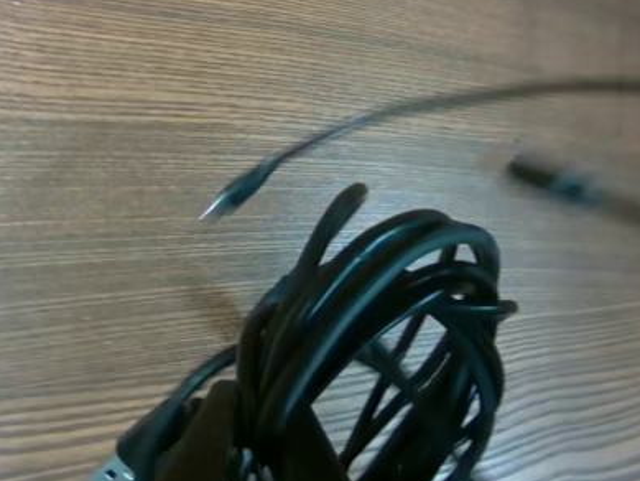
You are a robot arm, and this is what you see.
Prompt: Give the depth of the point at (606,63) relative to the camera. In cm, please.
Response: roughly 42.9cm

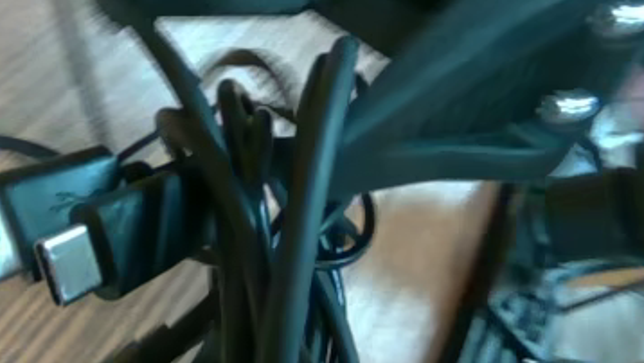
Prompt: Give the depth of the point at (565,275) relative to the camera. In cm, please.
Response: roughly 44.8cm

